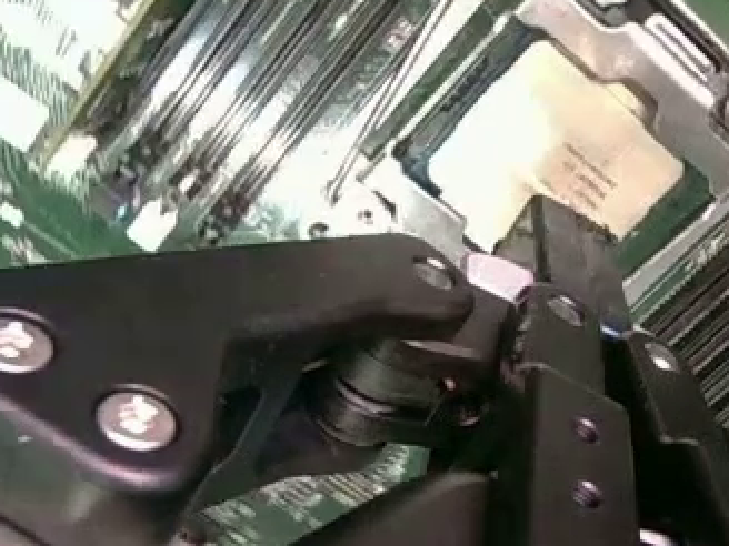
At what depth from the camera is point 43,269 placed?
8.4cm

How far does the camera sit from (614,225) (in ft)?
0.622

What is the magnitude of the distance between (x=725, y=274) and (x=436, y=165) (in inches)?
2.89

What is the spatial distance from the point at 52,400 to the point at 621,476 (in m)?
0.053

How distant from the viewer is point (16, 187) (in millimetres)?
212

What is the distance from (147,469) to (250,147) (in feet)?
0.447

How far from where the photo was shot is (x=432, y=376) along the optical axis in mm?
111

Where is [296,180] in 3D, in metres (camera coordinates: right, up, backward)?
(-0.015, 0.020, -0.201)

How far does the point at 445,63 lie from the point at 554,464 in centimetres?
11.9

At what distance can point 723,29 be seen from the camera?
176 mm

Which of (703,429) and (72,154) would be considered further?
(72,154)

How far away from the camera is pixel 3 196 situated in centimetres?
21.4

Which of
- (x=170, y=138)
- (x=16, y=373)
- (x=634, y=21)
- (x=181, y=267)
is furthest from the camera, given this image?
(x=170, y=138)

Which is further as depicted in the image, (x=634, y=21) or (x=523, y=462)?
(x=634, y=21)

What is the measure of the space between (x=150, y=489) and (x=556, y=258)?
9.0cm

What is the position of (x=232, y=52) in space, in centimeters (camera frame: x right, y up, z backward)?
(-2.7, 4.6, -18.9)

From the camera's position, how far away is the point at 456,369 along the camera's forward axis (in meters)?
0.111

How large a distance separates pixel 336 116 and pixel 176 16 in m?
0.037

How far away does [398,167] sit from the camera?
7.59 inches

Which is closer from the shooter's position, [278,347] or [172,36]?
[278,347]

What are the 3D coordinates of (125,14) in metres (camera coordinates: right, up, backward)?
(-0.049, 0.054, -0.192)

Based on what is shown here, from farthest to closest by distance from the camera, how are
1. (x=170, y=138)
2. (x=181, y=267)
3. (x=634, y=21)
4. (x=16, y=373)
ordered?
1. (x=170, y=138)
2. (x=634, y=21)
3. (x=181, y=267)
4. (x=16, y=373)

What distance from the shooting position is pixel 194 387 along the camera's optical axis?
3.08 inches
